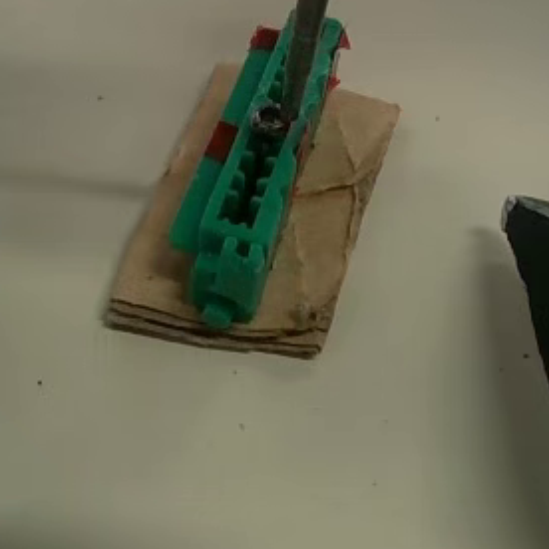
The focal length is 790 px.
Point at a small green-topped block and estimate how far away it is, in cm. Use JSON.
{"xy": [231, 215], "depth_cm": 9.6}
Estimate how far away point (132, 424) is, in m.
0.090
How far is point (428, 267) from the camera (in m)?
0.104
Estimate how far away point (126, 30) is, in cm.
13.6
